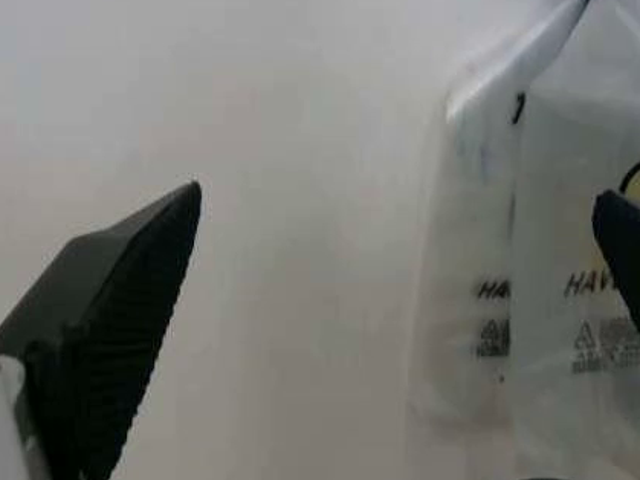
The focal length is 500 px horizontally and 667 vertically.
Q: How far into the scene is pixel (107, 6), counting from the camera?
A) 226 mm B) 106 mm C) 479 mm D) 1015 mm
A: C
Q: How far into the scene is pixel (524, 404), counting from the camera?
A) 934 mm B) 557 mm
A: B
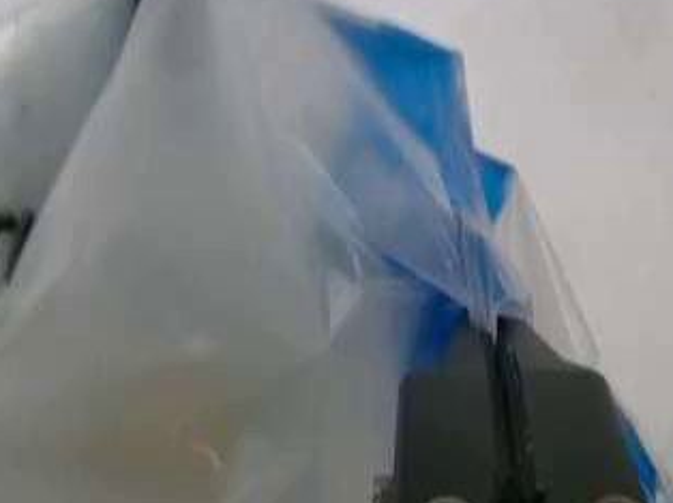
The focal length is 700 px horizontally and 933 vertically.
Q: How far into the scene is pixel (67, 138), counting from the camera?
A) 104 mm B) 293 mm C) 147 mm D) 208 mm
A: B
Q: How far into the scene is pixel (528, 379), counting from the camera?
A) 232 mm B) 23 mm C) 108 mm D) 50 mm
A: C
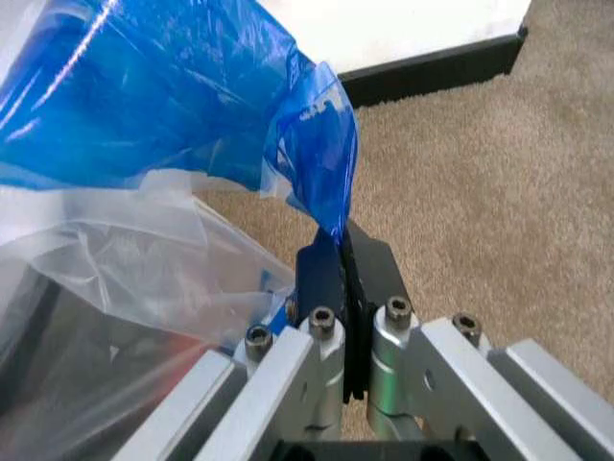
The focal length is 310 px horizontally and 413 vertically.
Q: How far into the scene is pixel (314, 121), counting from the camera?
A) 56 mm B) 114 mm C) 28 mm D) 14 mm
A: B
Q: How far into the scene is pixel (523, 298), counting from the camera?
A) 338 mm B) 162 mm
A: A
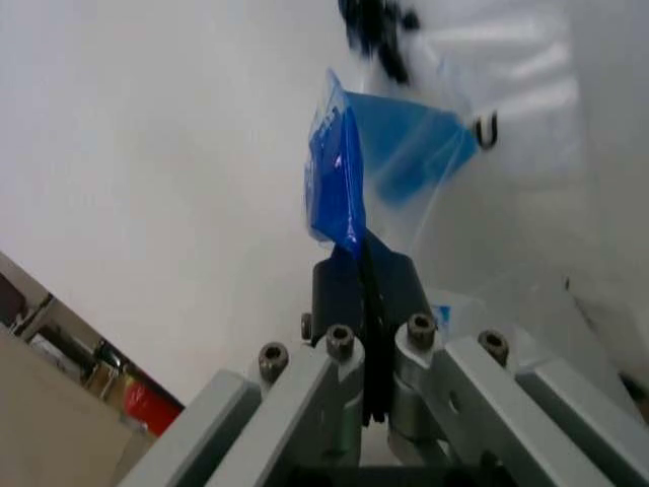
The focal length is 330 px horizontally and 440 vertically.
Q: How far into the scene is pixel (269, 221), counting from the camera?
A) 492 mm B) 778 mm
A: A
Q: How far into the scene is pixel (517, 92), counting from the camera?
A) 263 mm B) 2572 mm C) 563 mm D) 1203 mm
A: A
